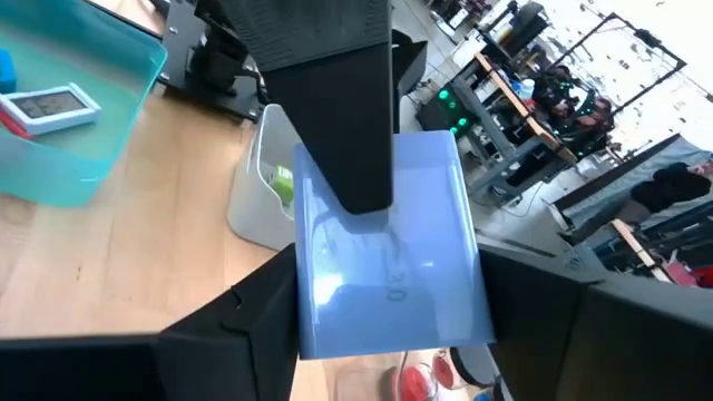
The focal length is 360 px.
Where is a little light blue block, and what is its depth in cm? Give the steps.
Pixel: (392, 289)
Edges: (298, 251), (473, 236)
Size in the image = √((473 - 298)² + (251 - 236)²) = 176 px
Physical size ≈ 4.3 cm
Distance from the camera = focal length · physical size / size in the image = 360 · 4.3 / 176 = 8.8 cm
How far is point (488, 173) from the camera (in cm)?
331.7
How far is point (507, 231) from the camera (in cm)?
338.3
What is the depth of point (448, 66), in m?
4.422
